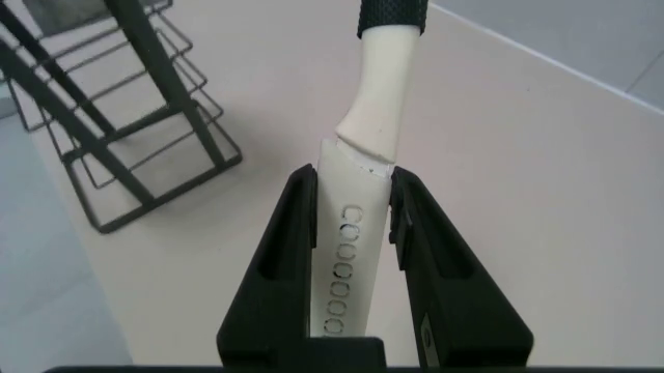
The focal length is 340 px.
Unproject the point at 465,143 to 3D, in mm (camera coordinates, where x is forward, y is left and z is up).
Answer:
(342, -137, 44)

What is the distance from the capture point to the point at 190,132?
0.36 metres

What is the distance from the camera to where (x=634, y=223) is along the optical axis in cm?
29.2

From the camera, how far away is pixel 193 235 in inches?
11.99

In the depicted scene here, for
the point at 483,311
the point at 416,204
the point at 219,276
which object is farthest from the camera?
the point at 219,276

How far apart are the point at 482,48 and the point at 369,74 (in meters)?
0.38

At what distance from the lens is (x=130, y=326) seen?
268 mm

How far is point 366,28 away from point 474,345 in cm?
9.1

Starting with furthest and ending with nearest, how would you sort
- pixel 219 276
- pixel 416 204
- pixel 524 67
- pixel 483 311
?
1. pixel 524 67
2. pixel 219 276
3. pixel 416 204
4. pixel 483 311

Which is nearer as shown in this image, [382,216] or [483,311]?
[483,311]

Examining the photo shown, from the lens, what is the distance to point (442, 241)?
91mm

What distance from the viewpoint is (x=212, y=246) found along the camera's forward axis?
0.978ft

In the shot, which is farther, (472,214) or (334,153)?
(472,214)

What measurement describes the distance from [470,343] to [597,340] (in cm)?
26.4

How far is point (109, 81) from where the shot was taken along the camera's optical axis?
418mm

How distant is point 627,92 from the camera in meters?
0.37

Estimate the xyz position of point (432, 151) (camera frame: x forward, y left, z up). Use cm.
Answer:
(33.9, -10.2, 3.5)

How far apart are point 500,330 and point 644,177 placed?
1.193 ft

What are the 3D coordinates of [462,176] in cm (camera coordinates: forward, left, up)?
(32.2, -12.6, 1.0)

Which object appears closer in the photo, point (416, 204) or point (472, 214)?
point (416, 204)

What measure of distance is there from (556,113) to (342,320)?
353 millimetres

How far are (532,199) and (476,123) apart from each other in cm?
9.6

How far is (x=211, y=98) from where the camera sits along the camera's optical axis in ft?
1.26
